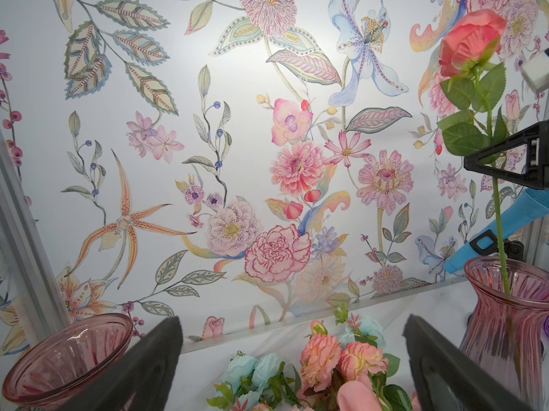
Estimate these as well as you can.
If the gripper visits the ribbed pink vase and then comes home, is the homeward part of the trip rightward as seen from the wrist camera? no
Suppose a robot drags the coral rose @ (470, 42) a little to the right. Relative to the image, is that toward the centre or away from the centre? away from the centre
